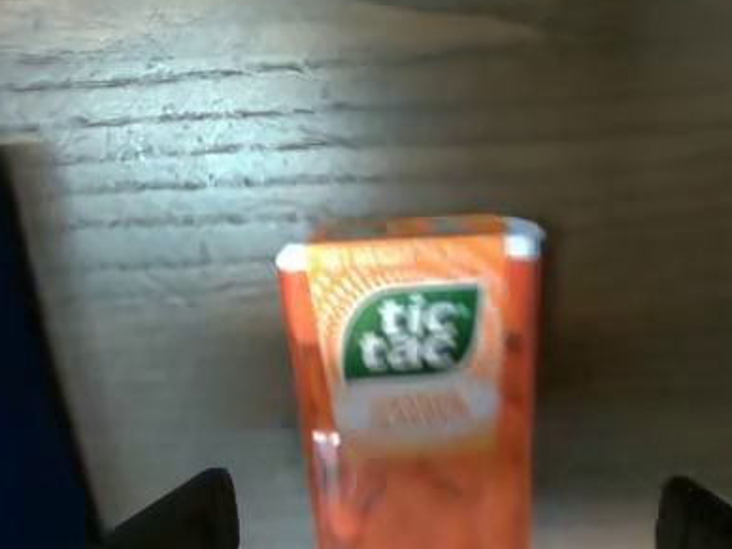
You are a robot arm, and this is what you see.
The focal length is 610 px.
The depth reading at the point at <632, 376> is 0.108 meters.
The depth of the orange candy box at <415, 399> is 0.093 meters.
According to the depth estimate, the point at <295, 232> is 0.105 meters from the camera.
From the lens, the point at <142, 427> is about 0.116 meters away.
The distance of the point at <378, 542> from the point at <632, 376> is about 0.054 meters.
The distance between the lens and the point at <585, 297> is 0.105 meters.
